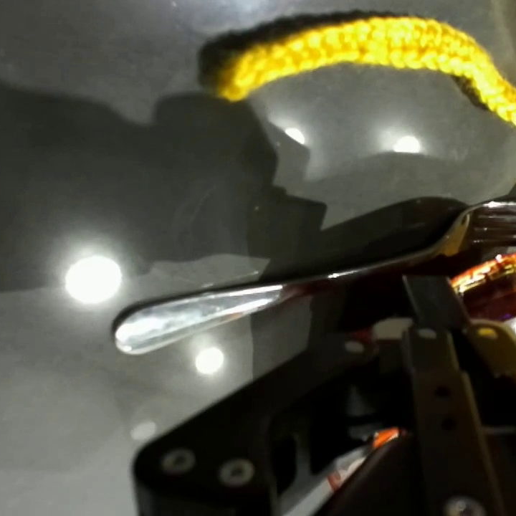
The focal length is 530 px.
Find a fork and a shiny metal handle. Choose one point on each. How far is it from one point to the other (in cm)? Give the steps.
Fork: at (497, 224), depth ≈ 23.3 cm
Shiny metal handle: at (165, 321), depth ≈ 18.5 cm
Difference in the image plane ≈ 13.6 cm
Depth difference = 23.3 − 18.5 = 4.8 cm
Straight-line distance = √(difference in the image plane² + depth difference²) = √(13.6² + 4.8²) = 14.4 cm
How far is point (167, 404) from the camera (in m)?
0.22
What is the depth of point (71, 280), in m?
0.16
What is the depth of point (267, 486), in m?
0.09
